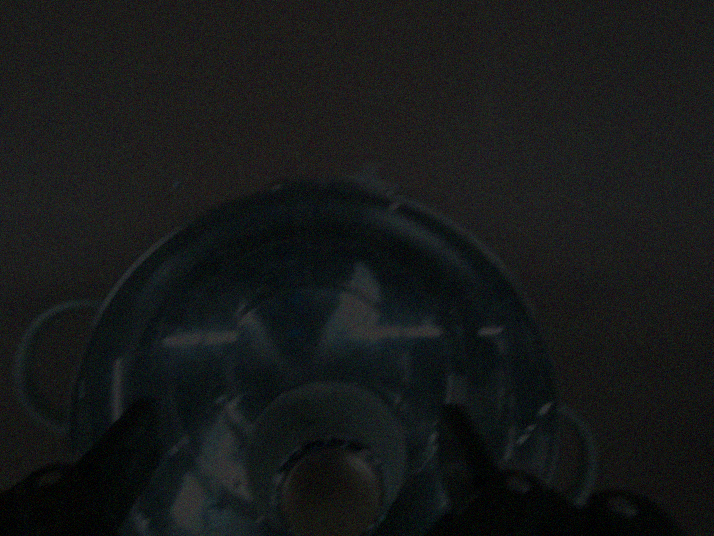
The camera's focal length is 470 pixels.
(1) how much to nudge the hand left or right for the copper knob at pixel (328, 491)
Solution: 10mm to the right
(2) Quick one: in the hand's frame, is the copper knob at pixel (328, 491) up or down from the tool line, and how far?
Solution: 26mm down
